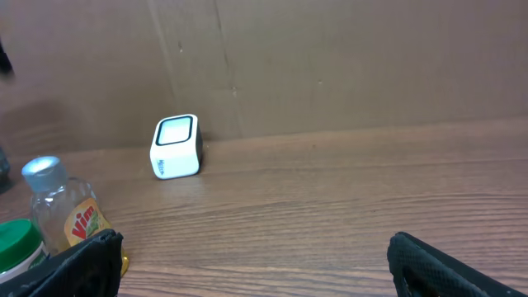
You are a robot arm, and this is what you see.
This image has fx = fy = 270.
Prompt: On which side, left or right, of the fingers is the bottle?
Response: left

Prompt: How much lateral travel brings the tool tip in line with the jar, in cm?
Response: left: 26.2cm

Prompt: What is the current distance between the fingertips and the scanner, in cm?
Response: 44.6cm

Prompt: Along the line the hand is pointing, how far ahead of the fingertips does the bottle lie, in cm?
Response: 14.1cm

